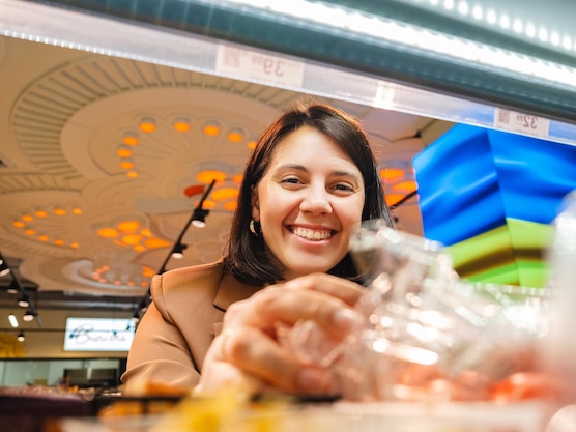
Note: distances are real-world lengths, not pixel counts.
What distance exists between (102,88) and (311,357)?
4353 millimetres

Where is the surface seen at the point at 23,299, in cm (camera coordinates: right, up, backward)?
(-547, -174, -1098)

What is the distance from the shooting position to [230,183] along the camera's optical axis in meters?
6.22

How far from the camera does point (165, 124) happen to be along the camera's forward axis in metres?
4.94

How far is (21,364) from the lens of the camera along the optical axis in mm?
14533

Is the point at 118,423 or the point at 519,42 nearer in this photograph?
the point at 118,423

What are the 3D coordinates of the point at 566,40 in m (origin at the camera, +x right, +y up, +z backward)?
(0.63, 0.40, -1.23)

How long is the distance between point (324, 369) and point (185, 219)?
23.7ft

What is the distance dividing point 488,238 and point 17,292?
1090cm

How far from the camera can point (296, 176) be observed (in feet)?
3.74

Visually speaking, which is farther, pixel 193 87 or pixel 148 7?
pixel 193 87

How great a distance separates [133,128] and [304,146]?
411 cm

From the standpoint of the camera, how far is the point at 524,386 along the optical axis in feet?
1.19

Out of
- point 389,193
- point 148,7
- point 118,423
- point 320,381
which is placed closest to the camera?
point 118,423

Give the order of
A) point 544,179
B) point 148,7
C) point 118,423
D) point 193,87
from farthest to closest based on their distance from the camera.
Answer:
point 193,87 → point 544,179 → point 148,7 → point 118,423

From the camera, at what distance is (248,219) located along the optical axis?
4.44ft

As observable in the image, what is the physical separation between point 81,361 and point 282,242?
51.6ft

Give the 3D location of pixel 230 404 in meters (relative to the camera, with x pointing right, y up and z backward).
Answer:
(-0.03, -0.10, -0.28)

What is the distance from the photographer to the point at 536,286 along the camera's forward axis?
1225 millimetres

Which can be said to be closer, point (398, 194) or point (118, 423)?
point (118, 423)

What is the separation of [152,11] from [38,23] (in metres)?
0.20

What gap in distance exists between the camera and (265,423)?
0.95ft

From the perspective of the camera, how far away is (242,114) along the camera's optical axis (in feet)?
15.6
